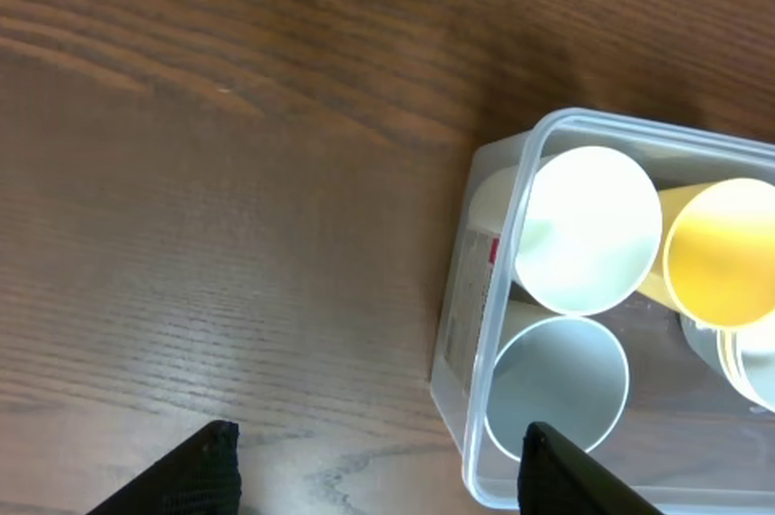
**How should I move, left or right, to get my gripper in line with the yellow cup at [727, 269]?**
Right.

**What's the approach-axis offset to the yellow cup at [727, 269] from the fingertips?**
18.0 cm.

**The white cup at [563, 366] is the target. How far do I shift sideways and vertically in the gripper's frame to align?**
10.7 cm right and 10.7 cm down.

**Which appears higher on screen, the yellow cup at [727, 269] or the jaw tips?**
The yellow cup at [727, 269].

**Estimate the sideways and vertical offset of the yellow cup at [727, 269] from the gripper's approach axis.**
19.2 cm right and 5.3 cm down.

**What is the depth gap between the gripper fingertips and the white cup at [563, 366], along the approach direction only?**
16.6 cm.

